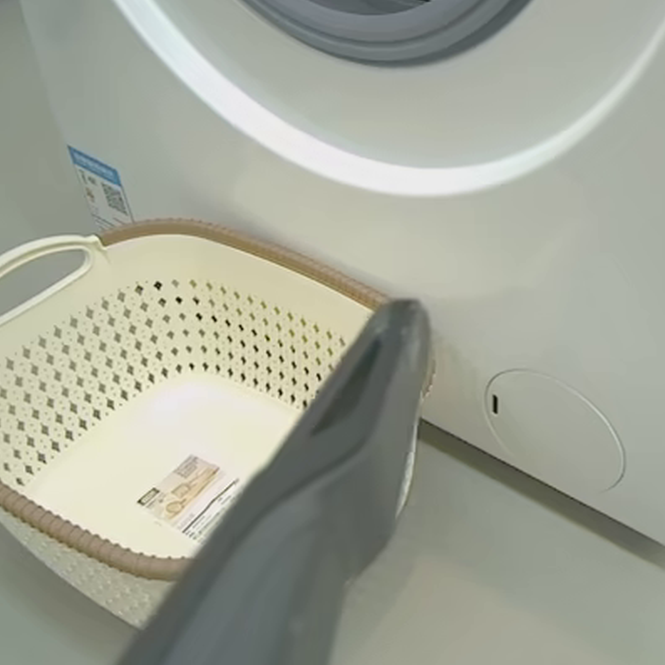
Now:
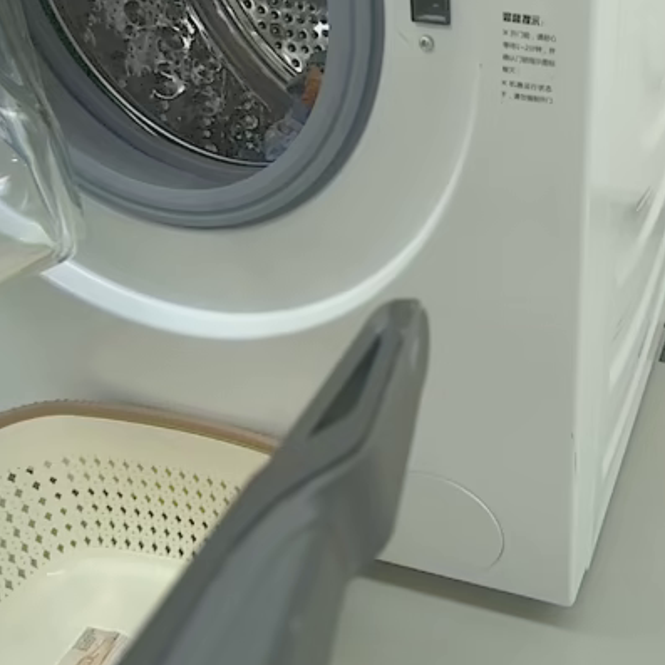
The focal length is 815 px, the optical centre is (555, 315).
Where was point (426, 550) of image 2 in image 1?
[541, 455]
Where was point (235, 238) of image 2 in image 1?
[393, 78]
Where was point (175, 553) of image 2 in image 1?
[286, 398]
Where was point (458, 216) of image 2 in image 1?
[651, 89]
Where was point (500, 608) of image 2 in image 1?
[603, 534]
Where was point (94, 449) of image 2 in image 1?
[221, 281]
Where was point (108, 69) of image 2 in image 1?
out of view
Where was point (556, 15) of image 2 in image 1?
out of view
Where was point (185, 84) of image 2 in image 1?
out of view
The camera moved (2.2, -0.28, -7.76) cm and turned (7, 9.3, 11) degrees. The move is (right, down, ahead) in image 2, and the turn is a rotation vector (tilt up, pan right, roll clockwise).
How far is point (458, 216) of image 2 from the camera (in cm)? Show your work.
In image 1: (651, 89)
Lens distortion: small
Corrected for the turn = (651, 89) rotated by (-7, -9.3, -11) degrees = (484, 192)
Disparity in x = 484 − 458 = 26 px
Pixels from centre = 484 − 555 = -71 px
Depth = (focal length × move right − pixels from centre × move ahead) / disparity = (815 × 2.2 − (-71) × (-7.76)) / 26 = (1793 − 550.96) / 26 = 1242.04 / 26 = 47.8 cm
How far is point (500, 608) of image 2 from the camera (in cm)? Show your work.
In image 1: (603, 534)
Lens distortion: small
Corrected for the turn = (603, 534) rotated by (-7, -9.3, -11) degrees = (523, 643)
Disparity in y = 643 − 608 = 35 px
Pixels from centre = 643 − 315 = 328 px
Depth = (focal length × move down − pixels from centre × move ahead) / disparity = (815 × (-0.28) − 328 × (-7.76)) / 35 = (-228.2 − (-2545.28)) / 35 = 2317.08 / 35 = 66.2 cm
